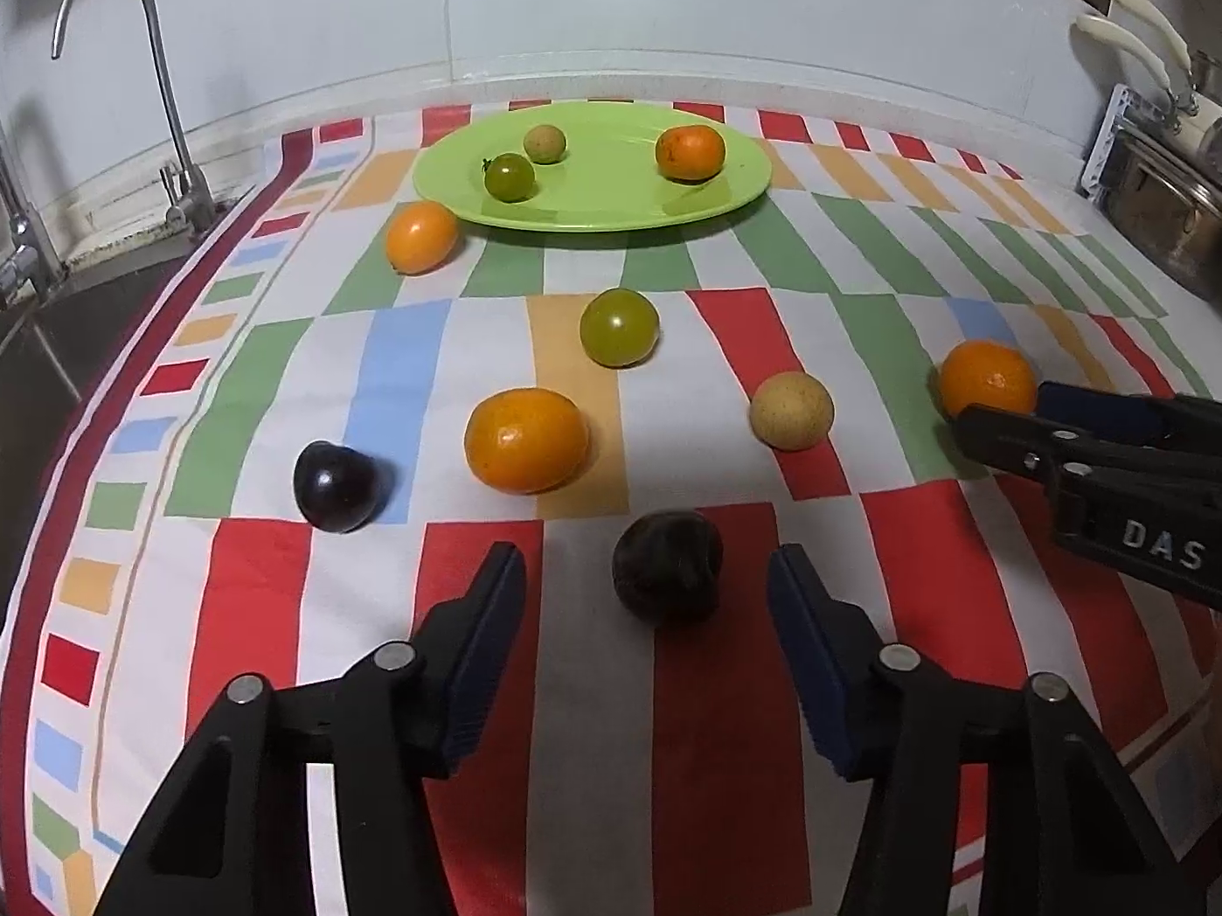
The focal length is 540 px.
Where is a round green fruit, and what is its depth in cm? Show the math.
Location: (619, 326)
Edges: (580, 334), (660, 322)
Span in pixels = √((660 - 580)² + (334 - 322)²) = 81 px
Physical span ≈ 2.9 cm
Depth = focal length · physical span / span in pixels = 540 · 2.9 / 81 = 19.3 cm
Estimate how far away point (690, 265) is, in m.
0.245
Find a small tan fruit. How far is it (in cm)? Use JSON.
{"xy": [543, 143], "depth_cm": 30.0}
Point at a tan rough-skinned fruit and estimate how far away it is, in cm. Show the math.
Location: (791, 410)
Edges: (748, 411), (835, 411)
Span in pixels = 835 - 748 = 87 px
Physical span ≈ 2.8 cm
Depth = focal length · physical span / span in pixels = 540 · 2.8 / 87 = 17.4 cm
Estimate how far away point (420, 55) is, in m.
0.340
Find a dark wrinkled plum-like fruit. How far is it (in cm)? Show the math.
Location: (667, 566)
Edges: (667, 510), (667, 625)
Span in pixels = 625 - 510 = 115 px
Physical span ≈ 2.8 cm
Depth = focal length · physical span / span in pixels = 540 · 2.8 / 115 = 13.1 cm
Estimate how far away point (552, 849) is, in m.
0.092
